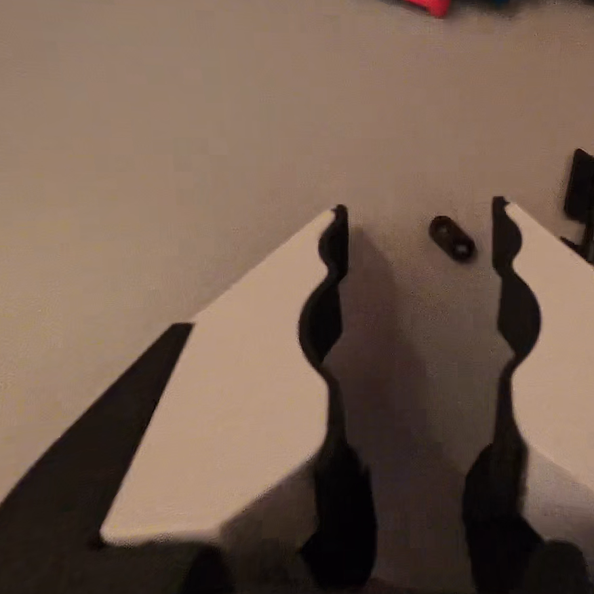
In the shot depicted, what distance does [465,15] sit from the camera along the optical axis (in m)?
0.176

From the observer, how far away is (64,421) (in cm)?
15.5

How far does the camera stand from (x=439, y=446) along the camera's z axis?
14.5cm

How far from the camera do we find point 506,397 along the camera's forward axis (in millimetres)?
75

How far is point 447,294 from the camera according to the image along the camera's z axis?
15.4 centimetres

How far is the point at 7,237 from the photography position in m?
0.167
